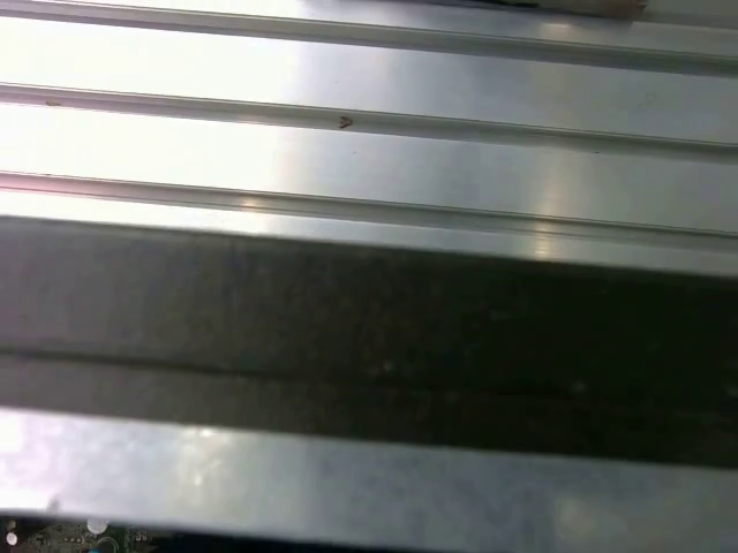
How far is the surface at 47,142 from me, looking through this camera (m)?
Roughly 0.203 m
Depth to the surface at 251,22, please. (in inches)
Roughly 8.1 in
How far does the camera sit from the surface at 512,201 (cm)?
Roughly 20.4 cm
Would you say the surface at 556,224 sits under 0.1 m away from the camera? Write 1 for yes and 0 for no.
0
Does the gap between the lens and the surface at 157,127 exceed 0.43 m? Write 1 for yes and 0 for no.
0
